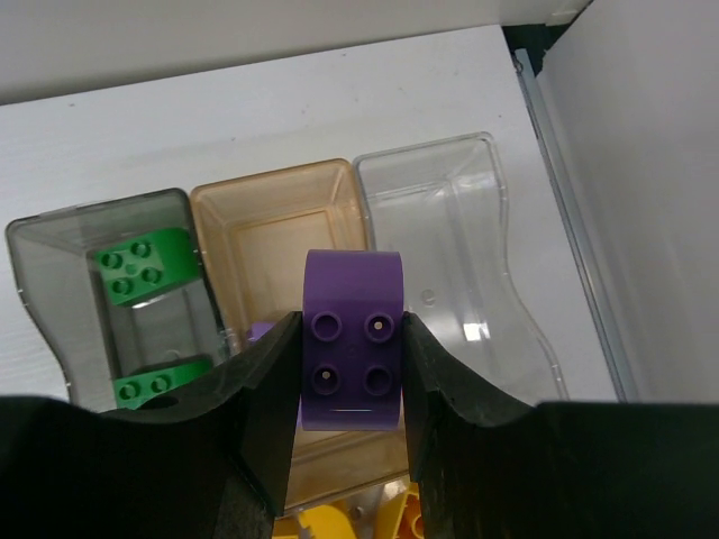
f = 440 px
The spot at pixel (x=424, y=310) appears at a camera distance of 0.287 m.
From the camera's viewpoint, the closer of the tan container at (x=275, y=230) and the purple lego at (x=352, y=326) is the purple lego.
distance from the tan container at (x=275, y=230) to the purple lego at (x=352, y=326) is roughly 0.155 m
